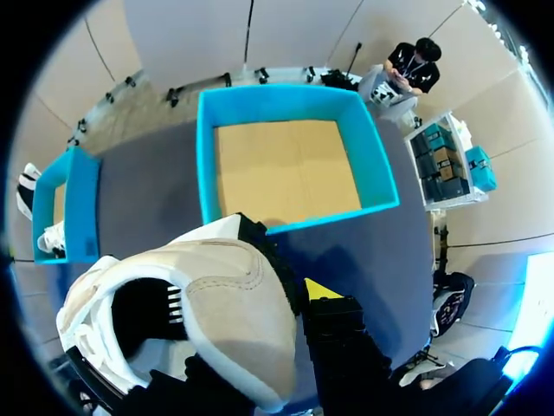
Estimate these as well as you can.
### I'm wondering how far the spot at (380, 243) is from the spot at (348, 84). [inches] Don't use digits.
sixty-seven inches

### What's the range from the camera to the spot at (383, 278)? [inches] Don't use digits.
eighteen inches

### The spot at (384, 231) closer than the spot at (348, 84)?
yes

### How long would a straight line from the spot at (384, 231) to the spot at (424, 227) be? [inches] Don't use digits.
nine inches

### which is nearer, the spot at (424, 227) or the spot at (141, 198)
the spot at (141, 198)

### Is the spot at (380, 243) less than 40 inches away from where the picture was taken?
yes

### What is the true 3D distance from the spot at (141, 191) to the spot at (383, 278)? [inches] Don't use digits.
twenty-eight inches

